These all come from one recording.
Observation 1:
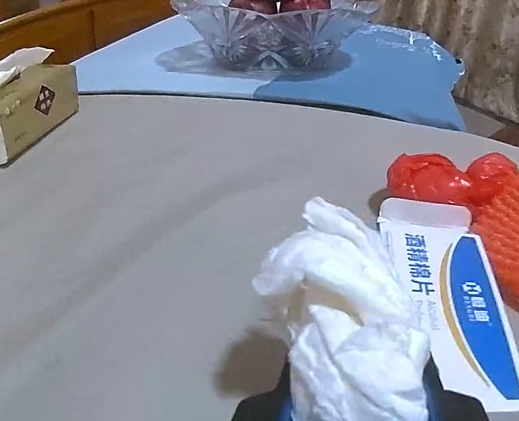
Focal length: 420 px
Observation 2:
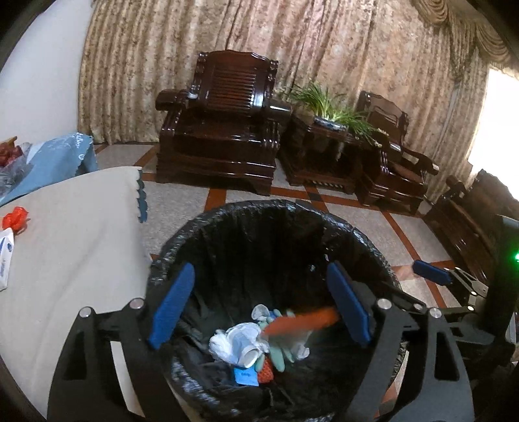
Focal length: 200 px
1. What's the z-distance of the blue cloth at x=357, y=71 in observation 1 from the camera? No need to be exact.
The camera is 511 mm from the blue cloth at x=357, y=71 in observation 1.
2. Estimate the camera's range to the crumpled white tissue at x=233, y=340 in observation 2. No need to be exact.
I'd say 326 mm.
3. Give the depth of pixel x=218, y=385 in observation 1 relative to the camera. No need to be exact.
Maybe 159 mm.
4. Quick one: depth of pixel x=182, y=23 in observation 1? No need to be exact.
Looks like 809 mm.
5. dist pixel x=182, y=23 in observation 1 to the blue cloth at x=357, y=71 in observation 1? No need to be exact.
Approximately 471 mm.
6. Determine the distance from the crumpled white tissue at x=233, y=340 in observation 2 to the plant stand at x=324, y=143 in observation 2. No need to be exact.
That's roughly 2092 mm.
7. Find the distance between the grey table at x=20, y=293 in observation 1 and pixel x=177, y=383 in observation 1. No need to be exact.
The distance is about 115 mm.
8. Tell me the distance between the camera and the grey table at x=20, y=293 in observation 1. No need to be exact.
About 205 mm from the camera.
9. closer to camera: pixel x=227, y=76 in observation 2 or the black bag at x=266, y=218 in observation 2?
The black bag at x=266, y=218 in observation 2 is the nearer one.
